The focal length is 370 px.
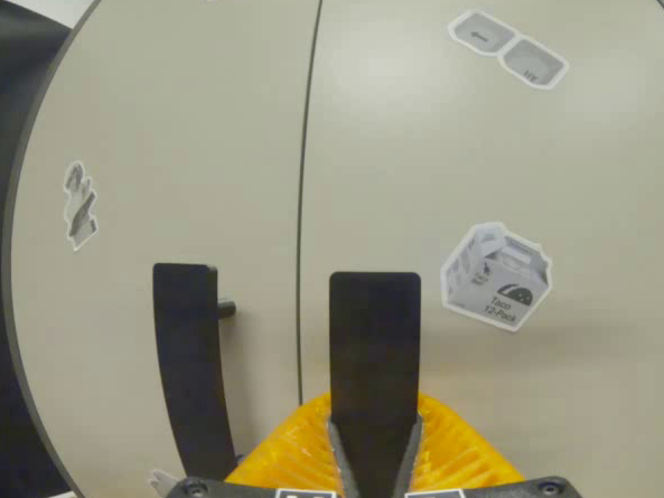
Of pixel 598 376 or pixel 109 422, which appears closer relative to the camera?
pixel 598 376

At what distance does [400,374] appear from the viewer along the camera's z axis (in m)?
0.105

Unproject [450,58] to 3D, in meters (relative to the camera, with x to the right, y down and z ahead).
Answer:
(0.057, -0.110, 0.150)

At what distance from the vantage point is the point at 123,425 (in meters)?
0.190

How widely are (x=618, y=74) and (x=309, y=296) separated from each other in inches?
8.55

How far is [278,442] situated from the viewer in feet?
0.303

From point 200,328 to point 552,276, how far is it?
0.145 m

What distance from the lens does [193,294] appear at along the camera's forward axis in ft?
0.399

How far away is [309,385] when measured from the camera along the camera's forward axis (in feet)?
0.513

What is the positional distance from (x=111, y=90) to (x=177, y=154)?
4.37 inches

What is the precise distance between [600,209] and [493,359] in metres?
0.094

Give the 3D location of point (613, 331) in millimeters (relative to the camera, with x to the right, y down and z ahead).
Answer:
(131, 44, 126)

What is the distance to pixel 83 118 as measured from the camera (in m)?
0.211

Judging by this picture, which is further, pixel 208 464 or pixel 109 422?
pixel 109 422

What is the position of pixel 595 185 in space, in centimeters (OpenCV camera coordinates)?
(12.1, -3.5, 13.2)

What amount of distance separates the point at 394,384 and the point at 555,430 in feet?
0.344

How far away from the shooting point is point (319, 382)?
0.155m

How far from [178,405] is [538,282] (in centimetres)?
16.2

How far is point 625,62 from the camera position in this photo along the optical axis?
4.99 inches

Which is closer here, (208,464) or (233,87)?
(208,464)

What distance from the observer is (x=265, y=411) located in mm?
162
